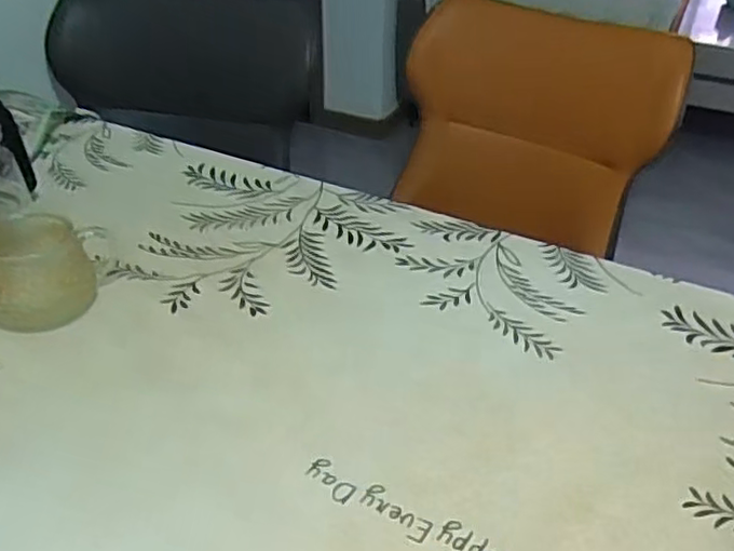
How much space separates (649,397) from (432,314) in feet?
0.682

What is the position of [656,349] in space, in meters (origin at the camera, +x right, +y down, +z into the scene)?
(0.263, 0.067, 0.618)

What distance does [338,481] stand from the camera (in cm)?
50.2

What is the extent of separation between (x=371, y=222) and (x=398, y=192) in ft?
2.242

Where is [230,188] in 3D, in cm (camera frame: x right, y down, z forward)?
(-17.1, -10.9, 87.7)

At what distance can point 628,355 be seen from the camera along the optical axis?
0.611 meters

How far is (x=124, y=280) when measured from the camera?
2.326 ft

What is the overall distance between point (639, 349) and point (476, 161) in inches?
30.43

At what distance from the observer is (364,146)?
2878 millimetres

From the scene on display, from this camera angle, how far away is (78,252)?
2.130 ft

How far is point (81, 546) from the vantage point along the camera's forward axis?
46.6cm

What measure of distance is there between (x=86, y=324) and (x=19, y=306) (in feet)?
0.192

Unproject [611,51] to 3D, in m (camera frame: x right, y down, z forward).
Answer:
(0.440, -0.403, 1.228)

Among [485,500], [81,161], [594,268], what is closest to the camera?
[485,500]

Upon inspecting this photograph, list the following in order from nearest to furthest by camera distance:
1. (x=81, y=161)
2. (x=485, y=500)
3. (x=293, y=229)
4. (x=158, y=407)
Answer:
(x=485, y=500), (x=158, y=407), (x=293, y=229), (x=81, y=161)

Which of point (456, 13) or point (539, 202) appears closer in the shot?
point (456, 13)

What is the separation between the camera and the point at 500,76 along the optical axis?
132.6 centimetres

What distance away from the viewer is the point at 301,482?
19.78 inches

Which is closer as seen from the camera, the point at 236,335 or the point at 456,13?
the point at 236,335

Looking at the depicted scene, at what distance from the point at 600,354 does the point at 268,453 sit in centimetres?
30.2

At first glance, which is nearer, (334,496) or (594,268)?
(334,496)

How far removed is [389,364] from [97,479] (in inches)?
9.63

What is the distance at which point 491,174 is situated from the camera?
4.420 feet
